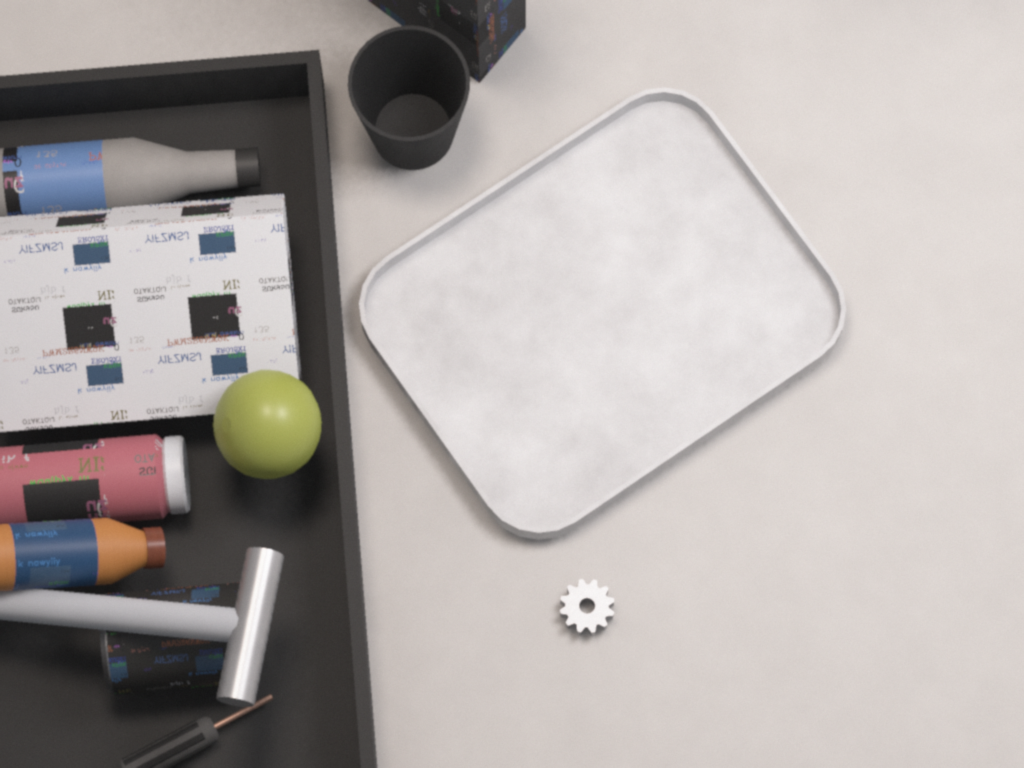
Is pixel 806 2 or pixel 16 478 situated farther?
pixel 806 2

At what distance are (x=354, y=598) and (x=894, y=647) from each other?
0.405 m

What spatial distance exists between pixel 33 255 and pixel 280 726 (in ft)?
1.280

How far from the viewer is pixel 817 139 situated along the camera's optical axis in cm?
276.7

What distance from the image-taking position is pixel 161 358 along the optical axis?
2.637 m

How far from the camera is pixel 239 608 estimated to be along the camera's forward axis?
253.5 centimetres

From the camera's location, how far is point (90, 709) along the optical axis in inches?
104.19

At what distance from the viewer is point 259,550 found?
2545 millimetres

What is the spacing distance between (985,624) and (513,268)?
1.465 feet

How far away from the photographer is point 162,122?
2.768 metres

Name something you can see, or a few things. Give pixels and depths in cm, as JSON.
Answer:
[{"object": "hammer", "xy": [175, 619], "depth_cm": 254.7}, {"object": "gear", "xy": [583, 618], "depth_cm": 265.2}]

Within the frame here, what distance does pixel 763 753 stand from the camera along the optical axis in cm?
264.0

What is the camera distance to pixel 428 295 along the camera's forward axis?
8.959 feet

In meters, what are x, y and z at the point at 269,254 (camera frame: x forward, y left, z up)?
(2.619, 0.177, 0.095)

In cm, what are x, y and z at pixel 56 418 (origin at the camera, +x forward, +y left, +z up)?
(264.6, 33.6, -2.5)

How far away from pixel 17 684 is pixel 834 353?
662 mm
